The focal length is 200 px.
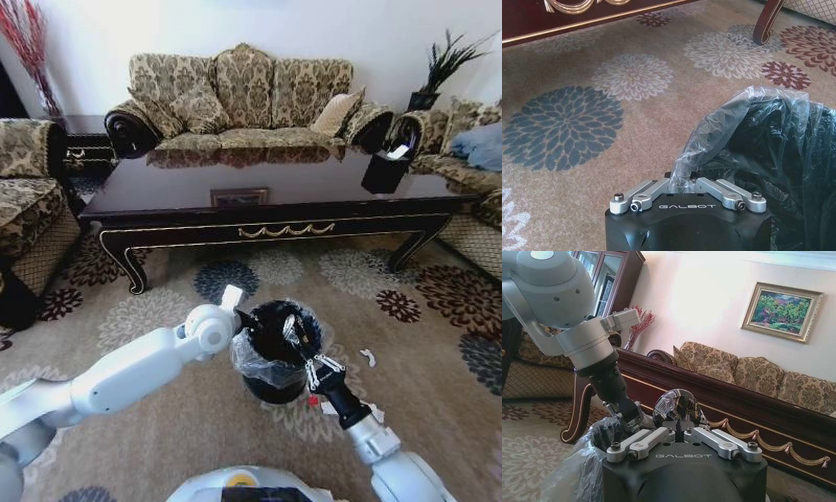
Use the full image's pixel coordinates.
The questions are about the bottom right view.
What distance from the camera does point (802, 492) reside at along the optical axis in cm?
136.2

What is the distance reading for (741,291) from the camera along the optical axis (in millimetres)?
2799

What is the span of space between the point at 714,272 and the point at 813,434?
9.337 ft

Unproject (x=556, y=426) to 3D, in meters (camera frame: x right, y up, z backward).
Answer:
(-0.603, -0.269, -1.112)

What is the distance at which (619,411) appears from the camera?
314mm

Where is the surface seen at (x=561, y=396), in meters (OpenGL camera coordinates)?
(-0.777, -0.137, -1.514)

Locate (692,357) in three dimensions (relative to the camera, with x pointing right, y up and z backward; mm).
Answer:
(335, 257, -2602)

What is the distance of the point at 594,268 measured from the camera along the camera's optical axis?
3.092 metres

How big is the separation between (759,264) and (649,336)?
6.003ft

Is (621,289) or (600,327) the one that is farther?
(621,289)

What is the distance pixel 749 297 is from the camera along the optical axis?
275.7 cm

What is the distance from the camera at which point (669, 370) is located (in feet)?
2.650

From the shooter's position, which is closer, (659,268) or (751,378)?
(751,378)

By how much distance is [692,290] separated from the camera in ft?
9.914

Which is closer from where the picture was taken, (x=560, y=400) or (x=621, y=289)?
(x=560, y=400)

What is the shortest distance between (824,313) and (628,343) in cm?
257.9

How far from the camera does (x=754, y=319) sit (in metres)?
2.713

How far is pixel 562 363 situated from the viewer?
1.343 meters

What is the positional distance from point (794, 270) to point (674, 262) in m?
1.658

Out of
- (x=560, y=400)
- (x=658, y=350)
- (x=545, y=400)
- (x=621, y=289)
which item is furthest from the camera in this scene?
(x=621, y=289)

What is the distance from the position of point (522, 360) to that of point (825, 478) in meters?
1.476

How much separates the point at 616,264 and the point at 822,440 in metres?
3.276

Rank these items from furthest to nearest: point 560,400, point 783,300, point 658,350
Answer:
point 783,300 → point 658,350 → point 560,400
